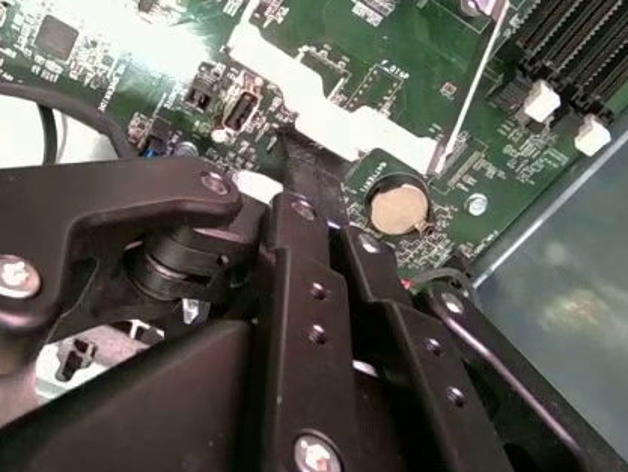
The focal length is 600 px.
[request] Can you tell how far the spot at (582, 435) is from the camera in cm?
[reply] 10.2 cm
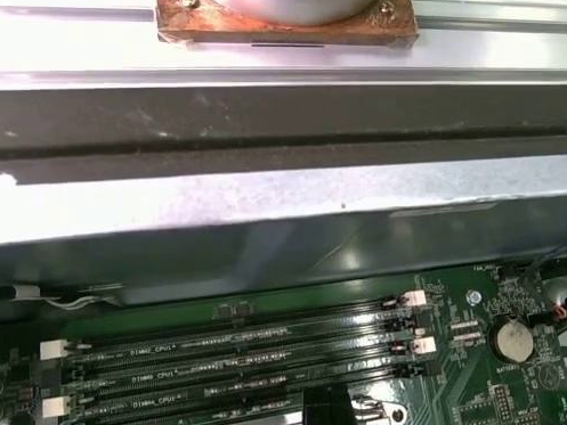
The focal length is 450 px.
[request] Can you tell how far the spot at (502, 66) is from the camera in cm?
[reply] 29.3 cm
